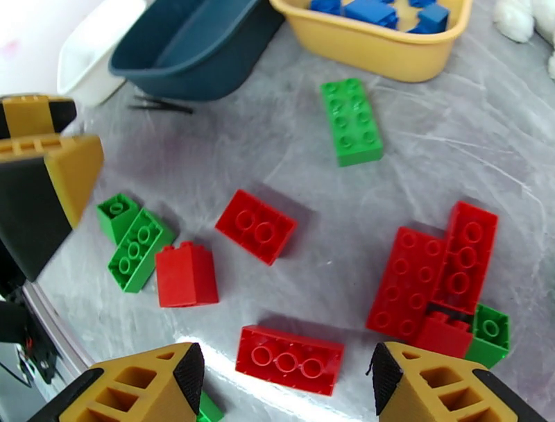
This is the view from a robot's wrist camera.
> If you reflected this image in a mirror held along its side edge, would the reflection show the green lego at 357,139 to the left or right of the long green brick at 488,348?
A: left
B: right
B
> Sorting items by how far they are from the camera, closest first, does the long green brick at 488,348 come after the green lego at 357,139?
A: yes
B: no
B
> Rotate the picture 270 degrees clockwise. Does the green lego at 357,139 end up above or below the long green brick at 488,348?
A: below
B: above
A
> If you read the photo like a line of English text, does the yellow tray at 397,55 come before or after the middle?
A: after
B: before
A
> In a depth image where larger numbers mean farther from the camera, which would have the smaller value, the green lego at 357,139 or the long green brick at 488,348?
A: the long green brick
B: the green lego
A
